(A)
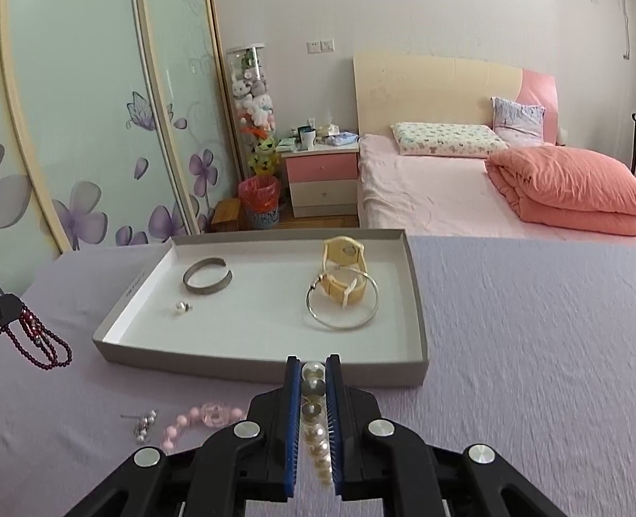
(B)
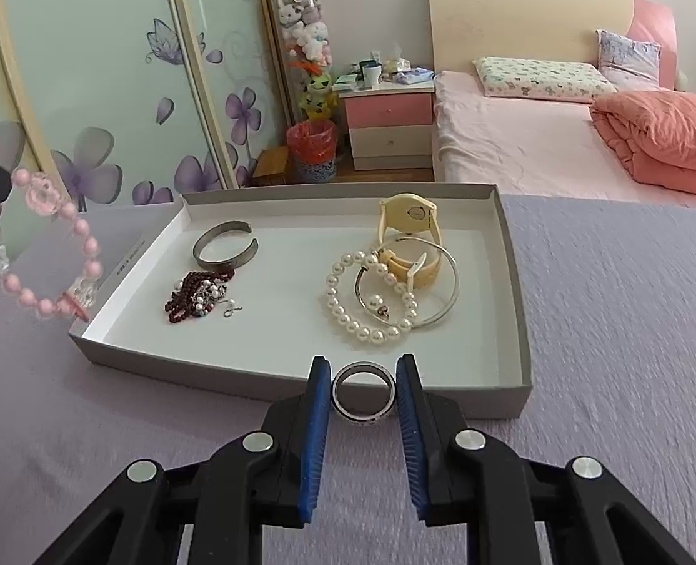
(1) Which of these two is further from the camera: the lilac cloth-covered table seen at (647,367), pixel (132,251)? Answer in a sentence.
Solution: Pixel (132,251) is farther.
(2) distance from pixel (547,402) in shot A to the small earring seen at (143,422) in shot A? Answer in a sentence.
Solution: That's roughly 353 millimetres.
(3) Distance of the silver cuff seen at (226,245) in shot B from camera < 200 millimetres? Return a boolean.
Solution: false
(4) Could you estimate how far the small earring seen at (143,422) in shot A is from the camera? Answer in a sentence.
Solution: It's roughly 227 millimetres from the lens.
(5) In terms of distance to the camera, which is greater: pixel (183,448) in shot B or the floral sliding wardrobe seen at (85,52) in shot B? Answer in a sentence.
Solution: The floral sliding wardrobe seen at (85,52) in shot B is more distant.
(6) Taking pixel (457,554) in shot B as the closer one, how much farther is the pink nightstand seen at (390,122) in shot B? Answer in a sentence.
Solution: The gap is 1670 millimetres.
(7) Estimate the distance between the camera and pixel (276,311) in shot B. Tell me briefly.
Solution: Around 286 millimetres.
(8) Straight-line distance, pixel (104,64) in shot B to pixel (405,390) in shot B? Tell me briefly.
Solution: ~1257 millimetres
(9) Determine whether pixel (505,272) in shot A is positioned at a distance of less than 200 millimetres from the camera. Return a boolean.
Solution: false
